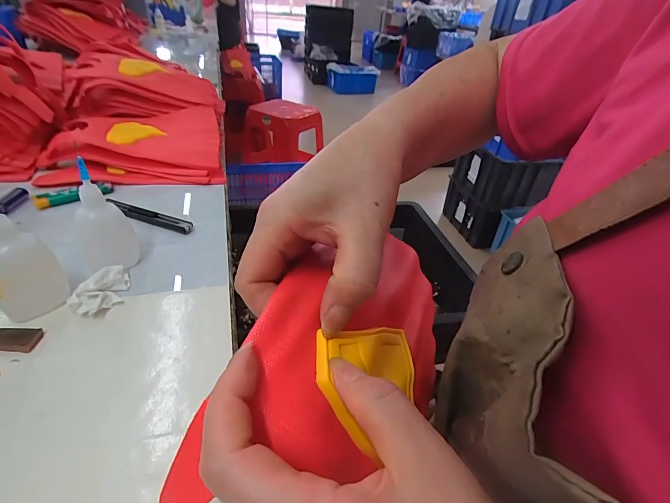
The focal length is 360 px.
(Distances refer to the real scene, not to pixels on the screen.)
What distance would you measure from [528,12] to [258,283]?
1.679m

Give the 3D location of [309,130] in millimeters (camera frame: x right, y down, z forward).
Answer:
(-137, -643, 1884)

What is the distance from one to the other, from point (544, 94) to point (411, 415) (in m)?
0.235

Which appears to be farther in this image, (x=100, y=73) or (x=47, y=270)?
(x=100, y=73)

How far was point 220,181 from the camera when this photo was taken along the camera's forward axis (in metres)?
0.487

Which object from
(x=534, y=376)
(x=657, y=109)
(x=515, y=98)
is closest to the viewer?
(x=534, y=376)

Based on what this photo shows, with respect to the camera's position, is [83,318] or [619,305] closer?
[619,305]

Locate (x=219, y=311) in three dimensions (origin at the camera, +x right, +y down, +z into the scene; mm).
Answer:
(-97, 50, 298)

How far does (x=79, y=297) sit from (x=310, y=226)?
9.06 inches

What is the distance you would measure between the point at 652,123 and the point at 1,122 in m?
0.654

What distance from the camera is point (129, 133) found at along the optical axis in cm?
49.7

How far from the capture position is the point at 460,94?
266mm

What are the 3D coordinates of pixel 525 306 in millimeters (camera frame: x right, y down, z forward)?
(85, 24, 159)

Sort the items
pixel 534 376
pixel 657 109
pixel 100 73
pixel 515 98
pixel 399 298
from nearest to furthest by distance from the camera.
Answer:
pixel 534 376 → pixel 657 109 → pixel 399 298 → pixel 515 98 → pixel 100 73

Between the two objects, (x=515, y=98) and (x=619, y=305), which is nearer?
(x=619, y=305)

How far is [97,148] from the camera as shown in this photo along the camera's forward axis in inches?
17.79

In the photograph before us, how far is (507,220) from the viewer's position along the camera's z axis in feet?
5.397

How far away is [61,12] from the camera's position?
0.909 m

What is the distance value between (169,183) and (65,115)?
281mm

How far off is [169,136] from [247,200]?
101.3cm

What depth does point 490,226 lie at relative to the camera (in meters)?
1.759

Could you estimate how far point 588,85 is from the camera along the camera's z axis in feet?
0.717

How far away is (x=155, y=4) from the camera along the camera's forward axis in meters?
1.584
